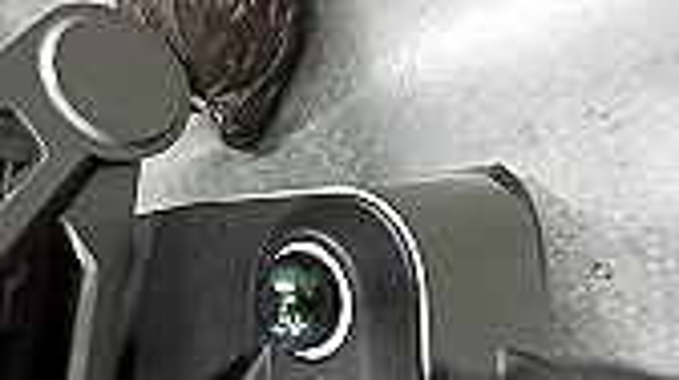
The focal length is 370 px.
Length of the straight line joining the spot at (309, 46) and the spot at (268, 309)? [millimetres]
Approximately 491 millimetres.

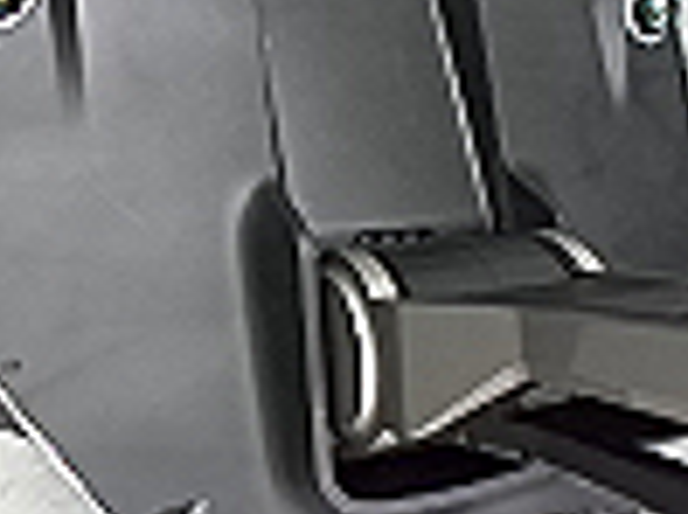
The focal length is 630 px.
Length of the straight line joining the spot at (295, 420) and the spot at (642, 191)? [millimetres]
Approximately 377 millimetres.

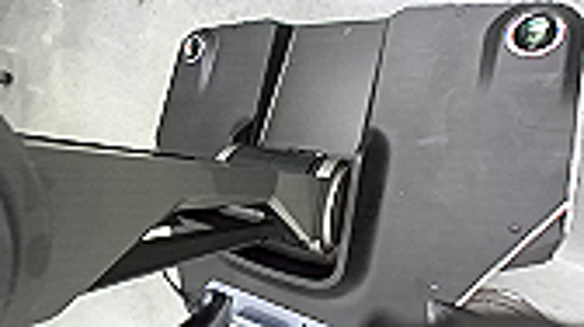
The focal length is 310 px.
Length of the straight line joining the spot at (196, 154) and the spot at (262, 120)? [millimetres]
Approximately 138 millimetres.

